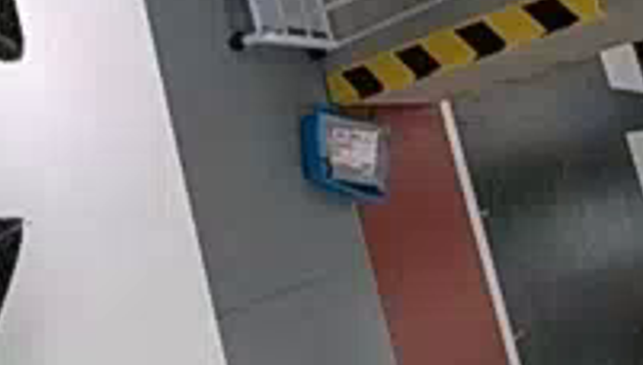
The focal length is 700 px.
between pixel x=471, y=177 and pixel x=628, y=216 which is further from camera Pixel x=628, y=216.
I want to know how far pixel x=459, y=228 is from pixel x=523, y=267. ~66 centimeters.
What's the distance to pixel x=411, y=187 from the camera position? ~250 centimeters.
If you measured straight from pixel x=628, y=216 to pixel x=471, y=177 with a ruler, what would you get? ~279 centimeters.
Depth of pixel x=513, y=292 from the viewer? ~310 centimeters.
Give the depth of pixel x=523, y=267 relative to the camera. ~327 centimeters.
